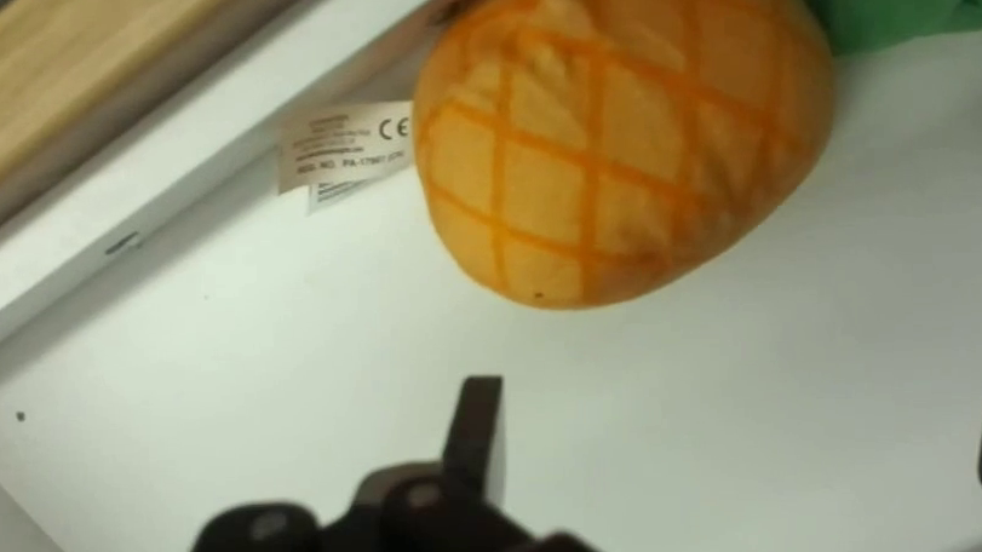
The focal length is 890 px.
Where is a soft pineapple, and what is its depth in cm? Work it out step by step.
Pixel: (626, 111)
Endpoints: (428, 215), (804, 3)
Size in pixels = sqrt((804 - 428)^2 + (215 - 3)^2) = 432 px
Actual size ≈ 9.3 cm
Depth = focal length * actual size / size in pixels = 890 * 9.3 / 432 = 19.2 cm
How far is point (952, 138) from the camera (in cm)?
24.9
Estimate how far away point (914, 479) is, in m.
0.291
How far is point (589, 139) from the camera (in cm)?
17.6
